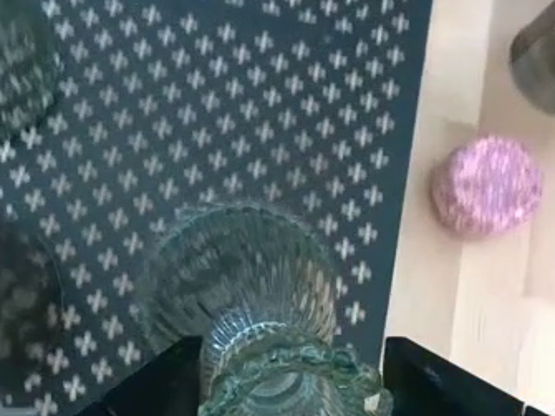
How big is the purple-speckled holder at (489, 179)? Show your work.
Actual size ≈ 6.5 cm
Edge pixels: (438, 212), (534, 164)
Size in the image = √((534 - 438)² + (212 - 164)²) = 107 px
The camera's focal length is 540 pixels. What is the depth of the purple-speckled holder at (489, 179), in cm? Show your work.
Depth = focal length · actual size / size in the image = 540 · 6.5 / 107 = 32.8 cm
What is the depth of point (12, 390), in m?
0.189
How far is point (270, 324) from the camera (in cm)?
11.2
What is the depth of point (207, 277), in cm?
12.6
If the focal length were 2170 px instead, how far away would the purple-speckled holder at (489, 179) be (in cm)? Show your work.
Depth = focal length · actual size / size in the image = 2170 · 6.5 / 107 = 131.8 cm
